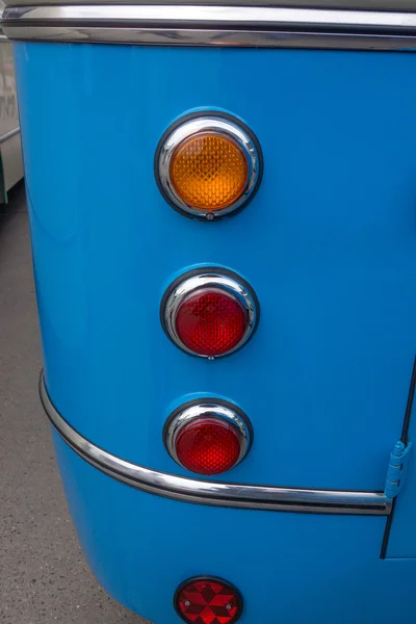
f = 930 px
sensor-to-chrome bezel ring near 203,128 distance: 1.118 m
more distant of the spot at 84,49 / the spot at 228,500: the spot at 228,500
Euclidean the amber lens near 209,171–the red lens near 211,322: 0.198 m
depth at the amber lens near 209,171: 1.131 m
how much farther the spot at 412,519 is than the spot at 251,26: 0.249 m
lens-to-red lens near 211,322 distance: 1.202 m
3D distance between the chrome bezel ring near 203,128 and the spot at 251,26: 0.130 m
